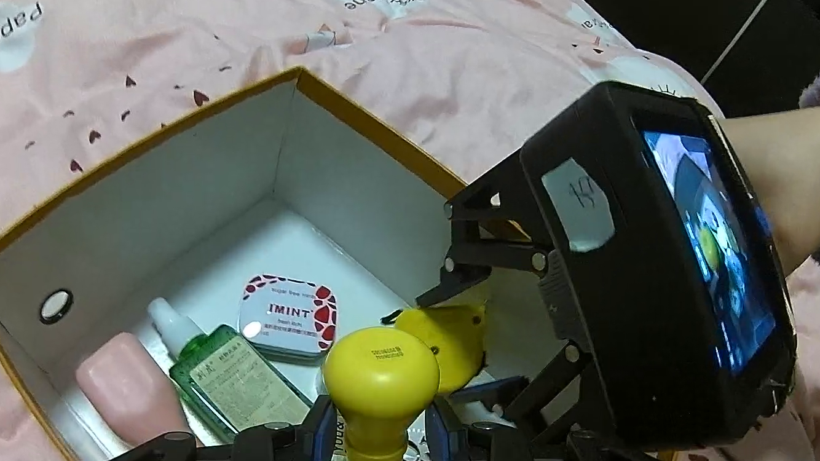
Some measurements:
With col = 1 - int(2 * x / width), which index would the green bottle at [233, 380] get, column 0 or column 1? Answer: Column 1
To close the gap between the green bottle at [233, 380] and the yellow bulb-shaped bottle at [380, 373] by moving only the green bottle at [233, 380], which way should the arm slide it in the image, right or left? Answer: Right
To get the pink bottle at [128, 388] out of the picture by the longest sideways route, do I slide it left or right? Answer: Right
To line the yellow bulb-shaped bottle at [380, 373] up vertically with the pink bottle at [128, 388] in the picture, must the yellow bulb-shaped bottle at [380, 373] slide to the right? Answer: No
